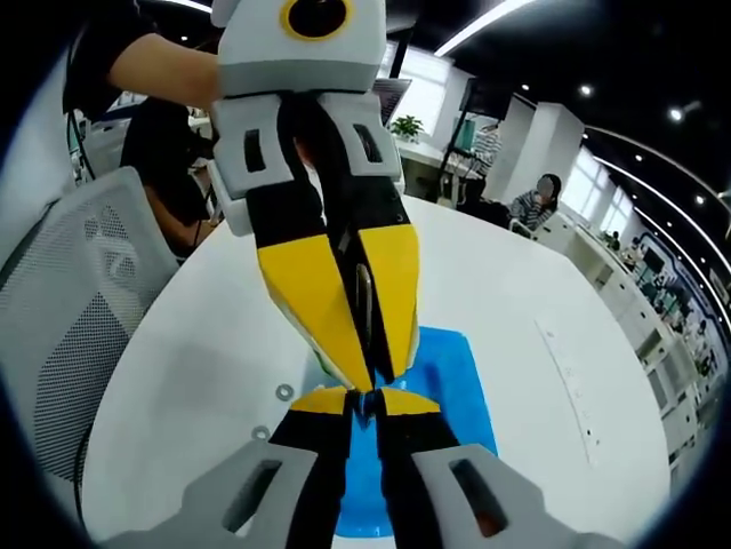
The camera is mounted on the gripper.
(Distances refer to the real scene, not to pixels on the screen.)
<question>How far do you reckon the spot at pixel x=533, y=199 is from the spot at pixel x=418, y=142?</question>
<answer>That's roughly 183.8 centimeters.</answer>
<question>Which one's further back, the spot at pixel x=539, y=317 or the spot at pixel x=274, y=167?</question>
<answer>The spot at pixel x=539, y=317 is farther.</answer>
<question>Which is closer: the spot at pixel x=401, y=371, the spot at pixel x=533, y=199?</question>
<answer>It's the spot at pixel x=401, y=371.</answer>
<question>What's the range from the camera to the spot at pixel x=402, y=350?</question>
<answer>Approximately 6.9 centimeters.</answer>
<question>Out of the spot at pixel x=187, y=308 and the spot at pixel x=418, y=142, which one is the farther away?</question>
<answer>The spot at pixel x=418, y=142 lies farther out.</answer>
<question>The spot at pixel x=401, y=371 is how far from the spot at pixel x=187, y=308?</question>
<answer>roughly 25.4 centimeters</answer>
